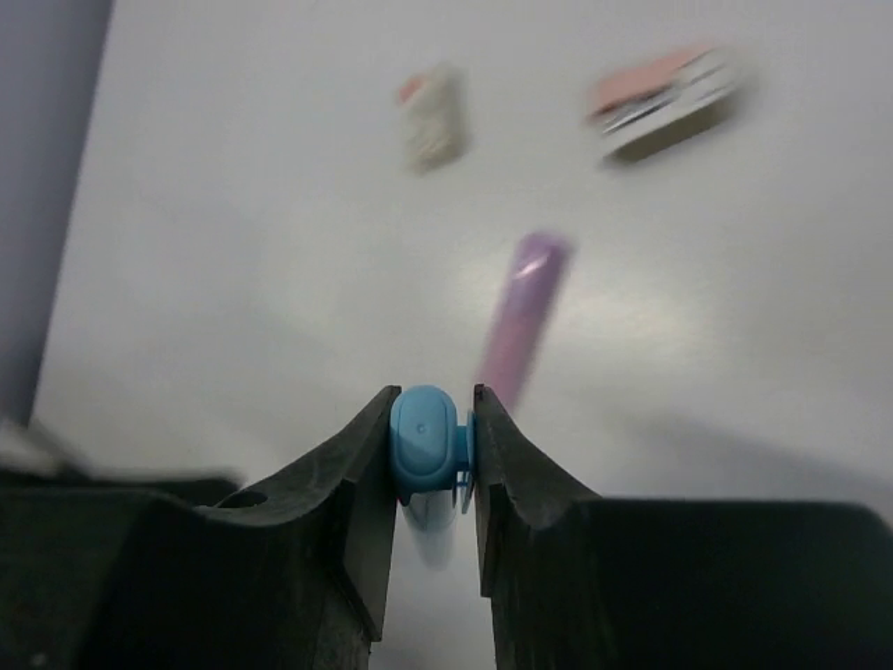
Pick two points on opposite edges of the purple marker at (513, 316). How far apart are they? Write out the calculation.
Physical size ≈ 2.8 cm
Edges: (498, 311), (543, 327)
Apparent size = √((543 - 498)² + (327 - 311)²) = 48 px
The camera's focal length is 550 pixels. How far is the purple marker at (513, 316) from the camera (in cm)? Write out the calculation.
Distance from the camera = focal length · physical size / apparent size = 550 · 2.8 / 48 = 32.1 cm
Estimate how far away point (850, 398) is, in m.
0.23
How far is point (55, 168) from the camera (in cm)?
57.9
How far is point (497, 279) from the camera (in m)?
0.31
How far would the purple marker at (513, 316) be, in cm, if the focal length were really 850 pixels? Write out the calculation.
Distance from the camera = focal length · physical size / apparent size = 850 · 2.8 / 48 = 49.6 cm
